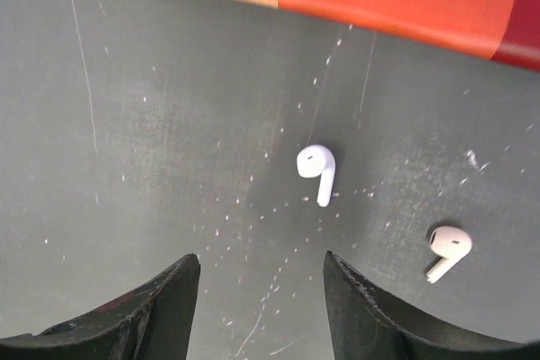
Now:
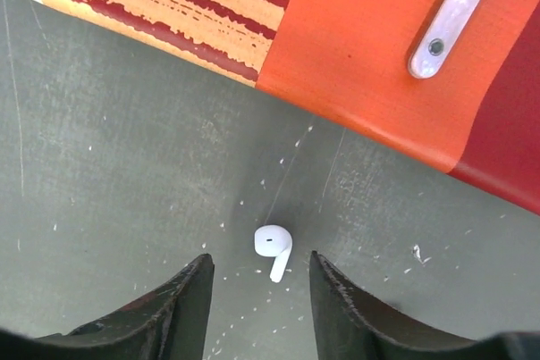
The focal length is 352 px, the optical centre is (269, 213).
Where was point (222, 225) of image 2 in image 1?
[266, 155]
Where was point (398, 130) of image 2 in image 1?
[428, 21]
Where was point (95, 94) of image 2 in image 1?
[144, 48]
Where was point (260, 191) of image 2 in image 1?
[298, 115]
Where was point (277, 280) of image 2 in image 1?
[325, 204]
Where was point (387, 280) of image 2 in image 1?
[442, 195]
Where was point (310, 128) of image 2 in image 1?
[339, 41]
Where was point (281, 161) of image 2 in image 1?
[314, 81]
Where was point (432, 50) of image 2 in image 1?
out of view
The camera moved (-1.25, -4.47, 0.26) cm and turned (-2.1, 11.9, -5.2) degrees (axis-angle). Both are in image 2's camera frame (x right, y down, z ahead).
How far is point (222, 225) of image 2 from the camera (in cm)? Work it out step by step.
In image 1: (266, 155)
Lens distortion: small
Without the rotation = (266, 155) rotated by (2.1, -11.9, 5.2) degrees = (198, 137)
Shift in y = 137 - 225 = -88 px
Pixels from centre = 137 - 213 = -76 px
Depth = (focal length * move down - pixels from centre * move ahead) / shift = (352 * (-4.47) - (-76) * 0.26) / (-88) = (-1573.44 - (-19.76)) / (-88) = -1553.68 / (-88) = 17.7 cm
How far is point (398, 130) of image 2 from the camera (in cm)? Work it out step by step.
In image 1: (428, 21)
Lens distortion: small
Without the rotation = (428, 21) rotated by (2.1, -11.9, 5.2) degrees = (365, 30)
Shift in y = 30 - 130 = -100 px
Pixels from centre = 30 - 213 = -183 px
Depth = (focal length * move down - pixels from centre * move ahead) / shift = (352 * (-4.47) - (-183) * 0.26) / (-100) = (-1573.44 - (-47.58)) / (-100) = -1525.86 / (-100) = 15.3 cm
